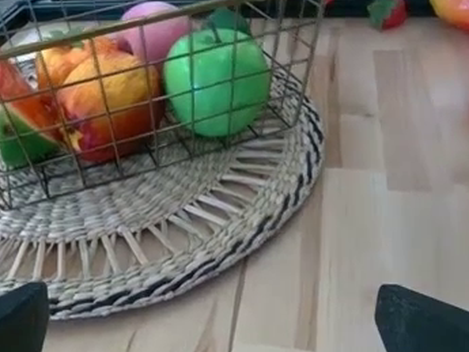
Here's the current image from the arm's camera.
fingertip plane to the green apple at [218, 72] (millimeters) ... 236
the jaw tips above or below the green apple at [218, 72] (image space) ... below
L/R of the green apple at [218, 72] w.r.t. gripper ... right
